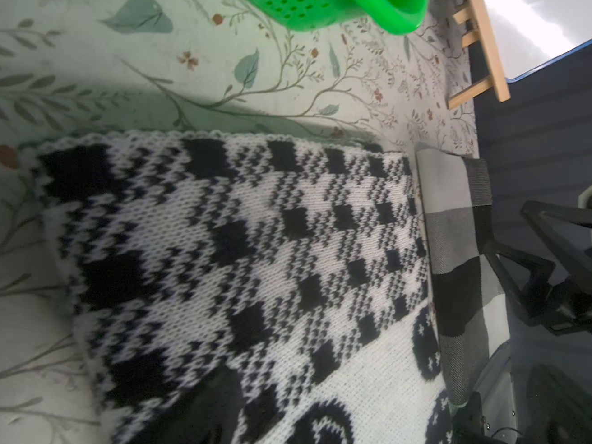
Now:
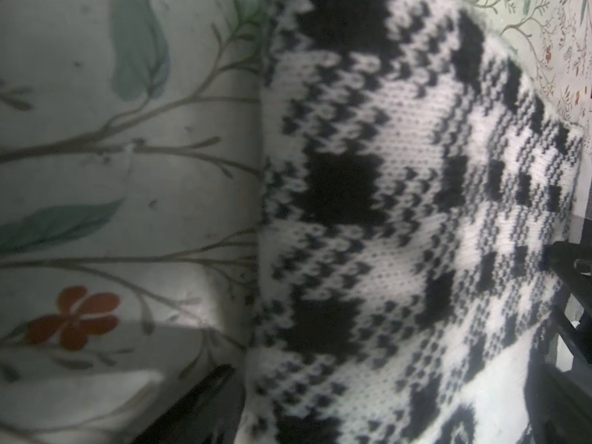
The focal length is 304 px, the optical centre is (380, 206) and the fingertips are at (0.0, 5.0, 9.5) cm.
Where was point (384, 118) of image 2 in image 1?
[132, 226]
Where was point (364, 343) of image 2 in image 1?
[181, 379]
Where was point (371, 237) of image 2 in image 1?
[151, 303]
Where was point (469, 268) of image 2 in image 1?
[283, 295]
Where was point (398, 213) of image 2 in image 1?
[172, 280]
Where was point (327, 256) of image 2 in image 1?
[120, 327]
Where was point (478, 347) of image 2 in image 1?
[323, 352]
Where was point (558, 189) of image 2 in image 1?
[389, 204]
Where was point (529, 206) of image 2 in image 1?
[355, 228]
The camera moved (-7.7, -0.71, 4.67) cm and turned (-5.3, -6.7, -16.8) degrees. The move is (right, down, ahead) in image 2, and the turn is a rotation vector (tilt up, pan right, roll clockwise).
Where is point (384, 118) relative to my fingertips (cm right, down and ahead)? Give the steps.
In image 1: (132, 226)
Lens distortion: small
Without the rotation = (132, 226) rotated by (5.3, 6.7, 16.8) degrees = (192, 135)
Shift in x = 192 - 384 = -192 px
Pixels from centre = 192 - 380 = -188 px
Depth = (focal length * move right - pixels from centre * move ahead) / shift = (304 * (-7.7) - (-188) * 4.67) / (-192) = (-2340.8 - (-877.96)) / (-192) = -1462.84 / (-192) = 7.6 cm
Right of the camera = (x - centre x) * depth / focal length = (384 - 380) * 7.6 / 304 = 0.1 cm
Down from the camera = (y - centre y) * depth / focal length = (118 - 206) * 7.6 / 304 = -2.2 cm
From the fingertips = (right, down, depth) - fingertips = (0.1, -2.2, 7.6) - (0.0, 5.0, 9.5) = (0.1, -7.2, -1.9) cm
Would the fingertips close on that exact spot? no
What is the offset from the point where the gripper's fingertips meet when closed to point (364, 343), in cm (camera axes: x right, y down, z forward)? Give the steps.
In image 1: (181, 379)
Lens distortion: small
Without the rotation = (181, 379) rotated by (5.3, 6.7, 16.8) degrees = (202, 281)
Shift in x = 202 - 364 = -162 px
Pixels from centre = 202 - 380 = -178 px
Depth = (focal length * move right - pixels from centre * move ahead) / shift = (304 * (-7.7) - (-178) * 4.67) / (-162) = (-2340.8 - (-831.26)) / (-162) = -1509.54 / (-162) = 9.3 cm
Right of the camera: about -0.5 cm
Down from the camera: about 3.9 cm
From the fingertips = (right, down, depth) - fingertips = (-0.5, 3.9, 9.3) - (0.0, 5.0, 9.5) = (-0.5, -1.1, -0.2) cm
Would the fingertips close on that exact spot? maybe
